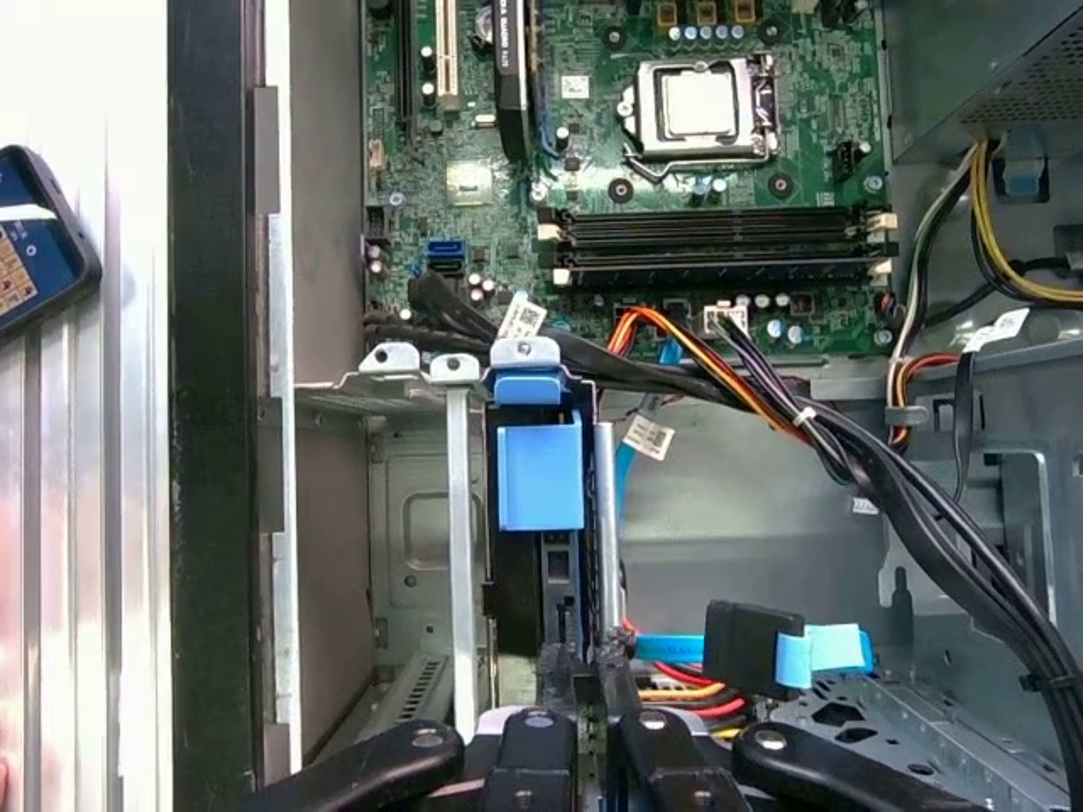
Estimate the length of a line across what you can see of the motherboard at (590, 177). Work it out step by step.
Physical span ≈ 24.4 cm
Endpoints: (366, 177), (887, 177)
Span in pixels = 887 − 366 = 521 px
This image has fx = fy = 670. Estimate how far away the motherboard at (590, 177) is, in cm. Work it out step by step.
Depth = focal length × physical span / span in pixels = 670 × 24.4 / 521 = 31.4 cm
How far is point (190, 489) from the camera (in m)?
0.150
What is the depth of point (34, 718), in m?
0.323
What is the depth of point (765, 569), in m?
0.321
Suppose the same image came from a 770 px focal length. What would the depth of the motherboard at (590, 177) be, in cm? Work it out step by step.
Depth = focal length × physical span / span in pixels = 770 × 24.4 / 521 = 36.1 cm
